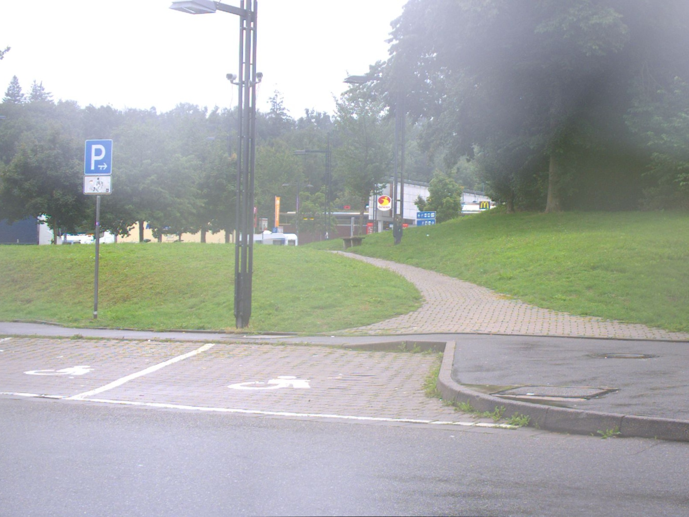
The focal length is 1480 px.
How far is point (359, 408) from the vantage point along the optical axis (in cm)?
1373

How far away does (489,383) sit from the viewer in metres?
14.5

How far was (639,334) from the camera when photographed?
65.1 feet

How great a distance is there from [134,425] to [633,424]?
13.6 ft

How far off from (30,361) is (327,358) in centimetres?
392

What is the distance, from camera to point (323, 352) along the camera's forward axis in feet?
63.7

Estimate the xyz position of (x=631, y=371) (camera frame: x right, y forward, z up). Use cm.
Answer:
(292, 1500, -115)

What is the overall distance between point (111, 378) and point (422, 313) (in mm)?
8393

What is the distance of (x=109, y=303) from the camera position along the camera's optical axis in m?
25.2

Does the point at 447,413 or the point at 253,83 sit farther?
the point at 253,83

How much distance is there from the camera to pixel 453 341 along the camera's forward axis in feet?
61.4

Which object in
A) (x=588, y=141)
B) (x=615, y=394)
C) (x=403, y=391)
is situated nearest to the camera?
(x=615, y=394)

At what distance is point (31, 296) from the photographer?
29.5 metres

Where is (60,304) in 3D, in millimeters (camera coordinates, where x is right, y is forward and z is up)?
(-5452, 28386, -875)

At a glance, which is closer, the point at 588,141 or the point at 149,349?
the point at 149,349

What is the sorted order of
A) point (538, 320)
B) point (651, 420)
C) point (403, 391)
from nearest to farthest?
1. point (651, 420)
2. point (403, 391)
3. point (538, 320)

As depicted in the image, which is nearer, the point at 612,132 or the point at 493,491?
the point at 493,491

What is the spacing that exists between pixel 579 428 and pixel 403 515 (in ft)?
12.6

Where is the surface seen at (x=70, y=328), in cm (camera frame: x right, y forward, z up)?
(-452, 2442, -114)

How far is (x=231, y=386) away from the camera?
1585 centimetres

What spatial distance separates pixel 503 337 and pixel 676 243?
1246 cm

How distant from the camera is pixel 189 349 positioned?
67.0ft

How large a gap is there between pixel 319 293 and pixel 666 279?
22.2ft
